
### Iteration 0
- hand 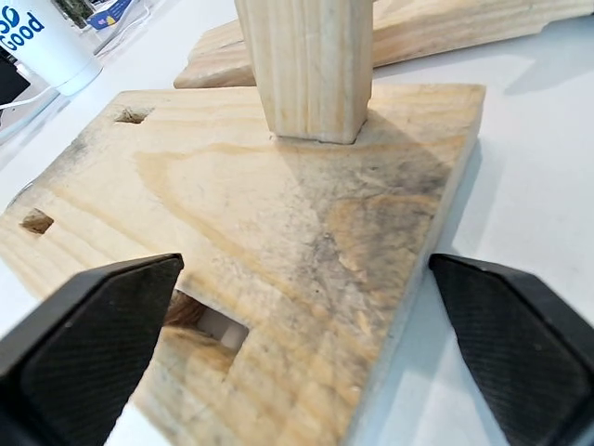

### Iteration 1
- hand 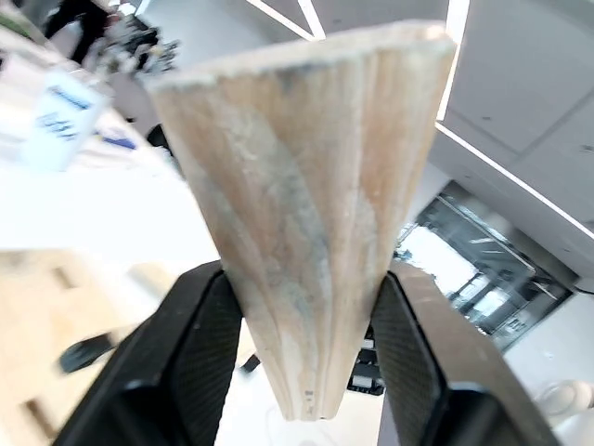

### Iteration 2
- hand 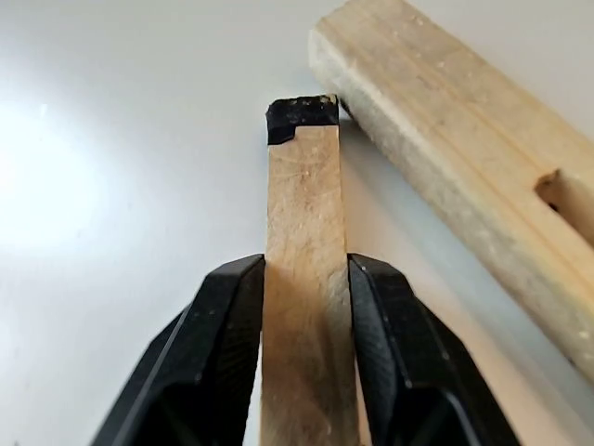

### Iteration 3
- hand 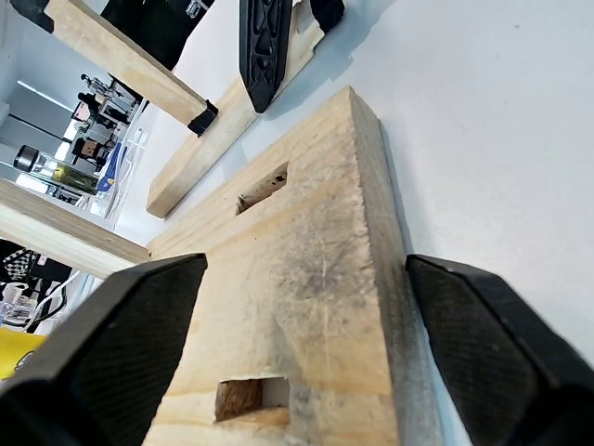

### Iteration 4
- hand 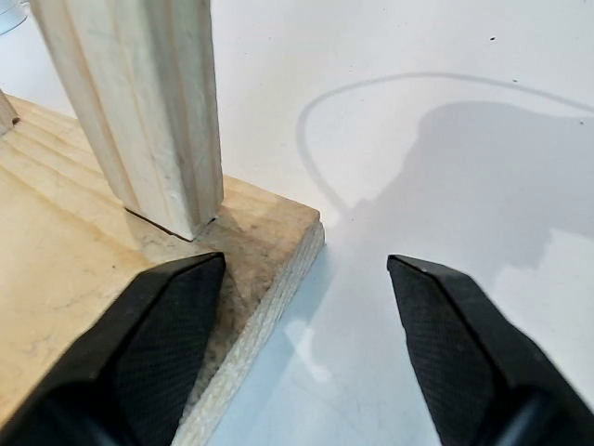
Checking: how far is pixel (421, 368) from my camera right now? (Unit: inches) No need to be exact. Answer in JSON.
{"value_in": 3}

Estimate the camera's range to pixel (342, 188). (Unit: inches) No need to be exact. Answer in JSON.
{"value_in": 6}

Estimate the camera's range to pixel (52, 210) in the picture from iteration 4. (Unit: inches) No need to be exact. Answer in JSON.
{"value_in": 5}

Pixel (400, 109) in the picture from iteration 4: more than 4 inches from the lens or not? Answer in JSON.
{"value": true}

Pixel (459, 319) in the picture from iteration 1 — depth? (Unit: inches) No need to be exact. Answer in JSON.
{"value_in": 2}

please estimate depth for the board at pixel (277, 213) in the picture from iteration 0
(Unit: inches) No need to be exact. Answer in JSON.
{"value_in": 4}

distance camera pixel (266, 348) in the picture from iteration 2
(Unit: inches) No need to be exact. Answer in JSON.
{"value_in": 3}

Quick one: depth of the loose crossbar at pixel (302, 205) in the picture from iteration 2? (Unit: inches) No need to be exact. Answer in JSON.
{"value_in": 4}

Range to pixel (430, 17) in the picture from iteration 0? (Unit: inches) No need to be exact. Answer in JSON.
{"value_in": 6}

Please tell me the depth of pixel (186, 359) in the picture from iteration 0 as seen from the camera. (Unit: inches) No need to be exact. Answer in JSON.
{"value_in": 3}

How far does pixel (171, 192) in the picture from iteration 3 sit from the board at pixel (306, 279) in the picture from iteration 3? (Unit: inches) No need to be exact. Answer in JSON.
{"value_in": 9}

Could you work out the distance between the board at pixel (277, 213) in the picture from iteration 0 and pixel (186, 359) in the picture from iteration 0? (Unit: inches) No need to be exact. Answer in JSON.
{"value_in": 2}

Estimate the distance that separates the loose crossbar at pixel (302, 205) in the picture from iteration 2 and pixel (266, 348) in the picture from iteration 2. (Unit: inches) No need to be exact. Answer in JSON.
{"value_in": 2}

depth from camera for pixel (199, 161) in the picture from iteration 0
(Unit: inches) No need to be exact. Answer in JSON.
{"value_in": 5}

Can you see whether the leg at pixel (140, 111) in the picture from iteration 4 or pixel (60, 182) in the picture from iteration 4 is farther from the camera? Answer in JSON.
{"value": "pixel (60, 182) in the picture from iteration 4"}

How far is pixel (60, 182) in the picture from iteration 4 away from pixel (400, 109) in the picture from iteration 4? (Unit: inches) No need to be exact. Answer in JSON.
{"value_in": 8}

